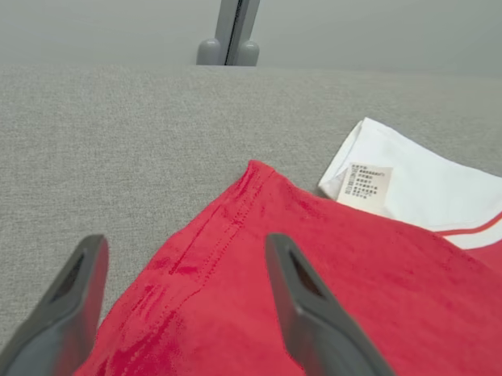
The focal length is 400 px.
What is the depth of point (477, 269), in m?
0.212
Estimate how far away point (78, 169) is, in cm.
24.9
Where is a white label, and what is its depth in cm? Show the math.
Position in the image: (366, 180)
Opposite edges: (361, 210), (367, 164)
Span in pixels = sqrt((367 - 361)^2 + (210 - 164)^2) = 46 px
Real span: about 2.7 cm
Depth = focal length * real span / span in pixels = 400 * 2.7 / 46 = 23.5 cm
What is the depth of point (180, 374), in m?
0.160
